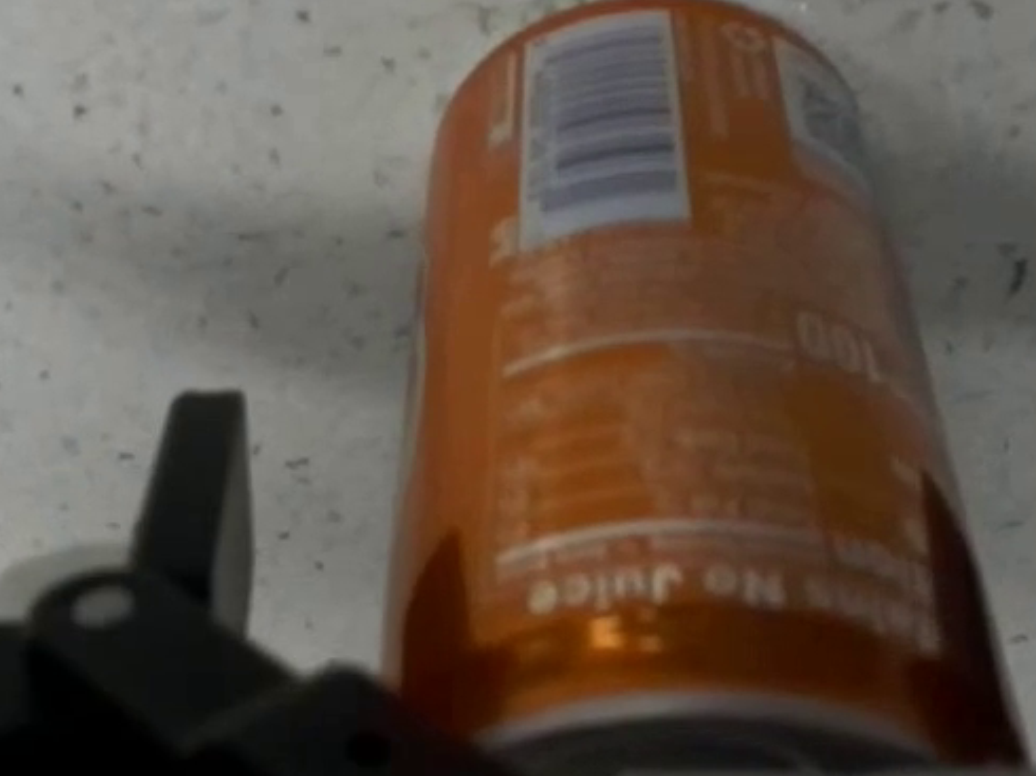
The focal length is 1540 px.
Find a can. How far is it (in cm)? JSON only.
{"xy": [681, 599], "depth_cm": 12.6}
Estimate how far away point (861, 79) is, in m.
0.198
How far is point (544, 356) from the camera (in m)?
0.151
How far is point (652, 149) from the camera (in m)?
0.166
